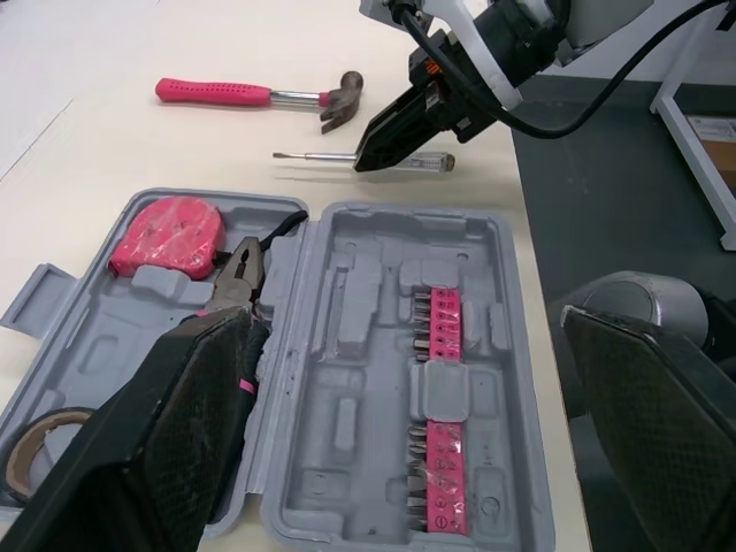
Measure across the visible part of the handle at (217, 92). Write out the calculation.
Real span ≈ 10.0 cm
Edge pixels: (155, 89), (269, 95)
Span in pixels = sqrt((269 - 155)^2 + (95 - 89)^2) = 114 px
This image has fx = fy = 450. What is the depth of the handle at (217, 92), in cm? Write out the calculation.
Distance = focal length * real span / span in pixels = 450 * 10.0 / 114 = 39.5 cm
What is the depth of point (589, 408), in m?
0.091
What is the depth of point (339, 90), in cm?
38.3
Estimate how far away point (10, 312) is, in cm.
22.4
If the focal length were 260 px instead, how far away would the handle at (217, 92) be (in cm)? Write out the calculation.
Distance = focal length * real span / span in pixels = 260 * 10.0 / 114 = 22.8 cm
